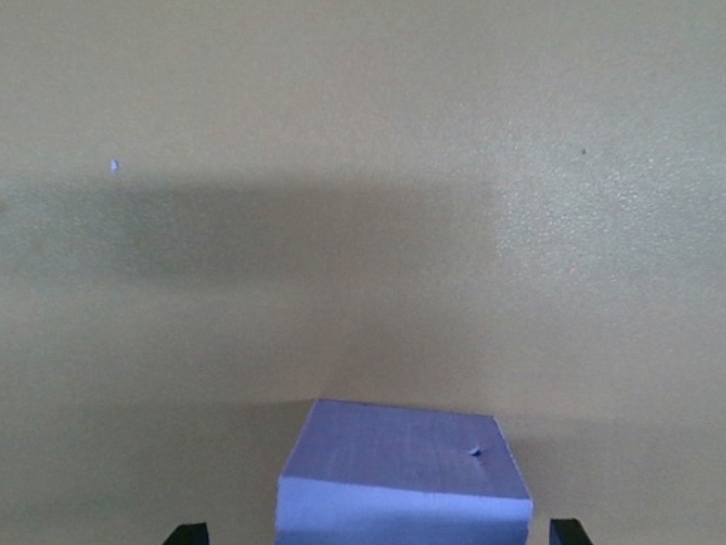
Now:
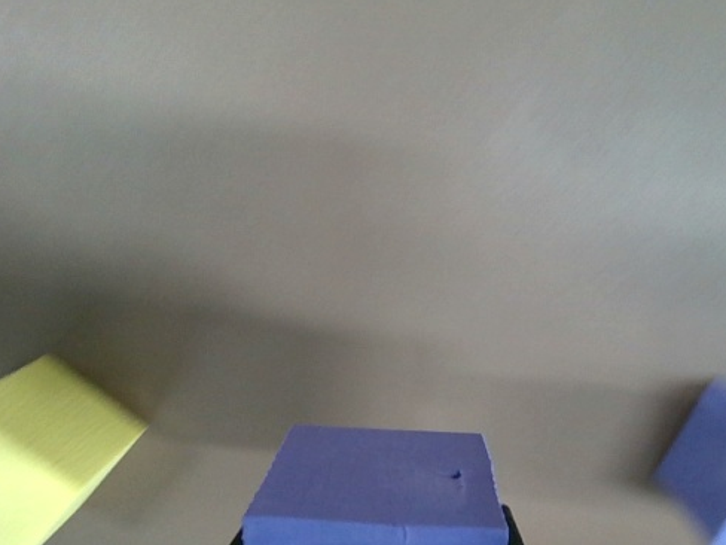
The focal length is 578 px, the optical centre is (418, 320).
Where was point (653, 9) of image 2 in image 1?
[113, 189]
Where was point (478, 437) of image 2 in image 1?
moved
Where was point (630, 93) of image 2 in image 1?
[120, 297]
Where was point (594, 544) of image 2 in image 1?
out of view
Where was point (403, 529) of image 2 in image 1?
moved
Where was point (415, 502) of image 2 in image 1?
moved
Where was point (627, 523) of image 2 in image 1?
out of view
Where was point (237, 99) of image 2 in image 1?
out of view
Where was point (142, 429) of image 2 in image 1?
out of view
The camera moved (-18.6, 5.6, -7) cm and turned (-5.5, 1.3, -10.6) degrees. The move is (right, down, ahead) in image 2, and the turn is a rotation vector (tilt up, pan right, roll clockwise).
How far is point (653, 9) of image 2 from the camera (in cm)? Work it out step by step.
Match in image 1: (113, 189)
Lens distortion: small
Corrected for the turn = (113, 189) rotated by (5.5, -1.3, 10.6) degrees = (122, 69)
Disparity in x = 122 − 653 = -531 px
Pixels from centre = 122 − 418 = -296 px
Depth = (focal length × move right − pixels from centre × move ahead) / disparity = (578 × (-18.6) − (-296) × (-7)) / (-531) = (-10750.8 − 2072) / (-531) = -12822.8 / (-531) = 24.1 cm
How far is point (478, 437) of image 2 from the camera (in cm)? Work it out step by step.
Match in image 1: it moved, so can't triangulate
Estimated depth ≈ 18.2 cm
